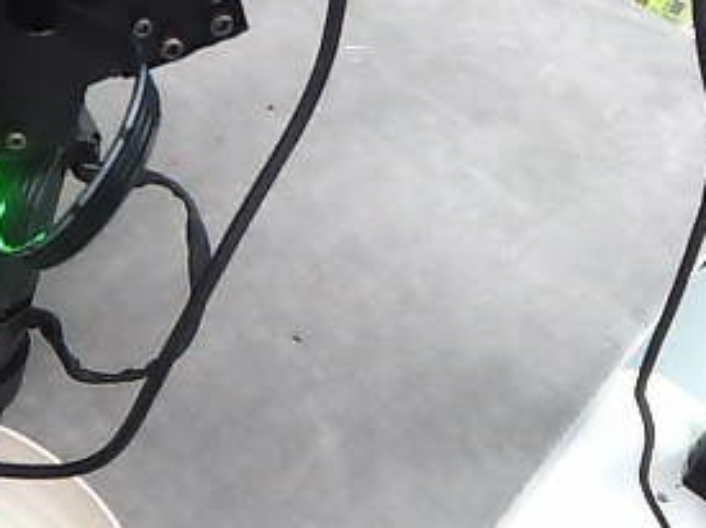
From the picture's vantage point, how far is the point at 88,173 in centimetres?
27.4

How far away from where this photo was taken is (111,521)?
433 mm

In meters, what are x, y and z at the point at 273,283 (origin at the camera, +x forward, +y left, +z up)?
(0.591, 0.040, -0.010)

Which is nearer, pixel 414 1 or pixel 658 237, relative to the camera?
pixel 658 237

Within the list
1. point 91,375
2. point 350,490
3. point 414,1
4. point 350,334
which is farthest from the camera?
point 414,1

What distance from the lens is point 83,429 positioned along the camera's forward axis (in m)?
0.488

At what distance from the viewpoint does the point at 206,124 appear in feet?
2.189

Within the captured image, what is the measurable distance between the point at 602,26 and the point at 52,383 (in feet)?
1.853

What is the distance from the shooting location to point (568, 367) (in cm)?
62.0

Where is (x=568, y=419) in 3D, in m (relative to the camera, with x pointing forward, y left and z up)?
(0.592, -0.107, -0.078)

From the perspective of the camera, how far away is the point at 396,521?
50.9 centimetres

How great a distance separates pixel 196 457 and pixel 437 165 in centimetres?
28.4

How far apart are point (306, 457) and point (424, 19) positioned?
0.413 meters

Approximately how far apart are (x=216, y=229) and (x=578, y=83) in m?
0.342

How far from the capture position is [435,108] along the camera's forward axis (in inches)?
29.80

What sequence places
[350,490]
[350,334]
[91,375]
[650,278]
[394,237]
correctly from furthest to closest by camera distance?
[650,278]
[394,237]
[350,334]
[350,490]
[91,375]

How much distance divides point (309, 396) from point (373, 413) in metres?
0.032

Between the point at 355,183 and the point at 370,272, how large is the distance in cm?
7.3

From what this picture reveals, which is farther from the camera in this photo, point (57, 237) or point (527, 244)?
point (527, 244)

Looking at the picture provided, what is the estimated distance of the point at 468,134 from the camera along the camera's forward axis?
2.451 ft

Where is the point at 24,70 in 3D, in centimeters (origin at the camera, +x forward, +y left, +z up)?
(23.7, 6.8, 4.0)

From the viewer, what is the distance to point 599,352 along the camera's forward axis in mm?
637

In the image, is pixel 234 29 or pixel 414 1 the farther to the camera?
pixel 414 1
